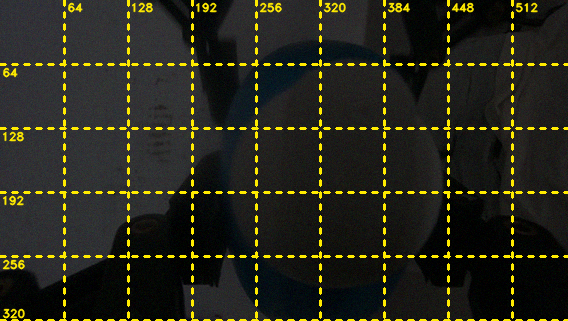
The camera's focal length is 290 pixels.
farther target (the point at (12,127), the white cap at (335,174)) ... The point at (12,127).
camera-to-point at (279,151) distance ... 65 mm.
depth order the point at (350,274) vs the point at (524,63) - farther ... The point at (524,63).
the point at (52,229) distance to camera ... 378 mm.
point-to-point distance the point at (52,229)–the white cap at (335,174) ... 454 mm.
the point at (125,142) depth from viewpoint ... 365 mm.
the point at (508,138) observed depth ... 386 mm.
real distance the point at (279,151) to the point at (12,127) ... 471 mm.
